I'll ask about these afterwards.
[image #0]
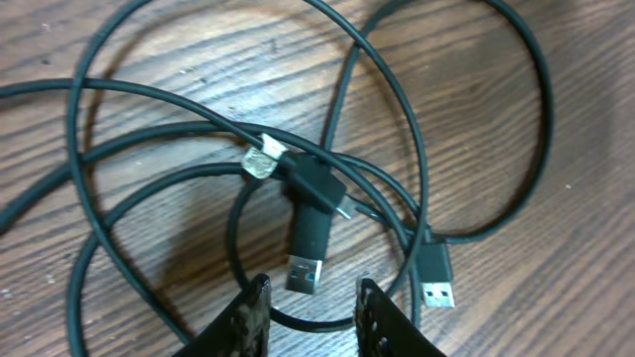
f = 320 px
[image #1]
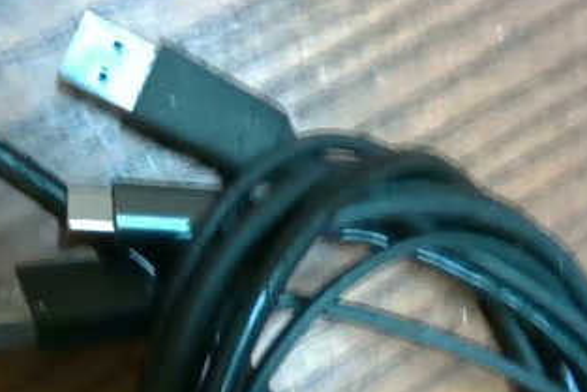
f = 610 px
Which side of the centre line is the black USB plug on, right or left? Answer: left
